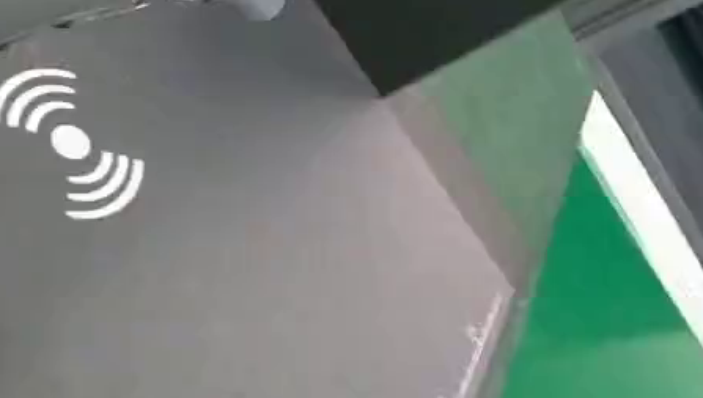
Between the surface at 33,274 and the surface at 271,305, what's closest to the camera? the surface at 33,274
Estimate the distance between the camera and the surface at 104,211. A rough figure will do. around 24 cm
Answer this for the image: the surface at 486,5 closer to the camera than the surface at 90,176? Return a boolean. false
